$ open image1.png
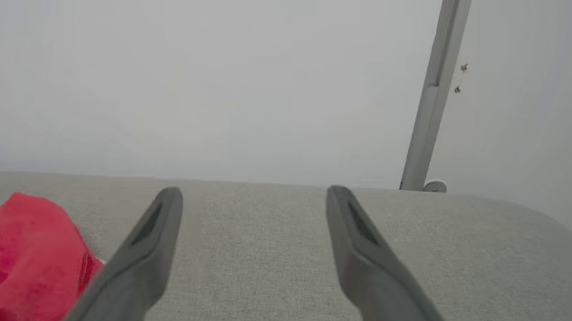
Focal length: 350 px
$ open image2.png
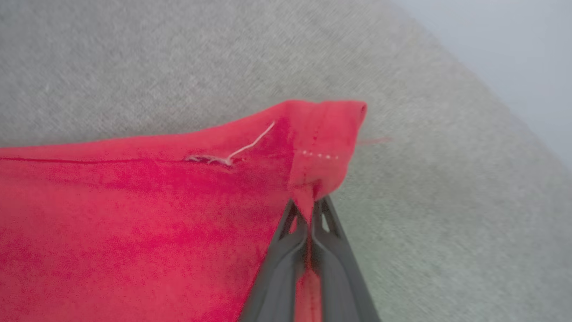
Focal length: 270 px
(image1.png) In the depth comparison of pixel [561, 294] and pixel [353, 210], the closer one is pixel [353, 210].
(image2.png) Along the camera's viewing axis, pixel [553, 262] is 17 cm out.
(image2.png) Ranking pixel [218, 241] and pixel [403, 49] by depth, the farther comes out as pixel [403, 49].
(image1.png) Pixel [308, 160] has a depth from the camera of 63 cm.
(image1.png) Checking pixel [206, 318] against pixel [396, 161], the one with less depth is pixel [206, 318].
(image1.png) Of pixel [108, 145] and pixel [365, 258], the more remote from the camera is pixel [108, 145].
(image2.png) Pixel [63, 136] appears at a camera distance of 15 cm.
